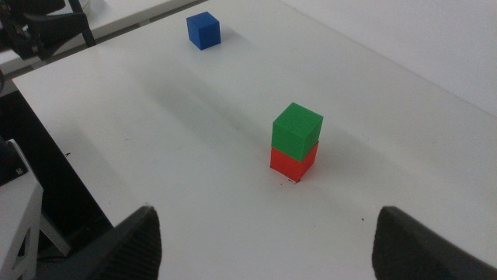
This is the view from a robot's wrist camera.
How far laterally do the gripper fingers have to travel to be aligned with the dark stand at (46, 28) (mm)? 234mm to the left.
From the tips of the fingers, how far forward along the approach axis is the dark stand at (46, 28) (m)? 0.313m.
